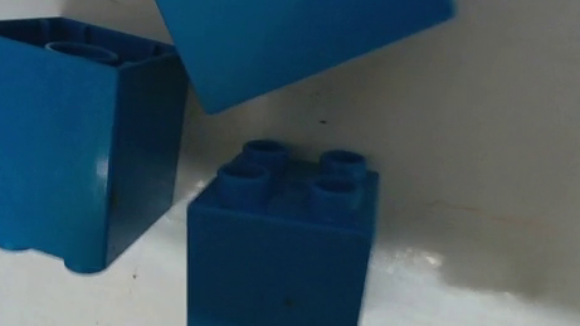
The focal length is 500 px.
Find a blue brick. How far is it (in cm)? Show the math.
Location: (279, 283)
Edge pixels: (187, 254), (363, 285)
Size in the image = √((363 - 187)² + (285 - 254)²) = 179 px
Actual size ≈ 3.1 cm
Distance from the camera = focal length × actual size / size in the image = 500 × 3.1 / 179 = 8.7 cm
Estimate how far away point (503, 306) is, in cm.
11.4
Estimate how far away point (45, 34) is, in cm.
9.9
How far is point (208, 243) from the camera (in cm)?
8.5
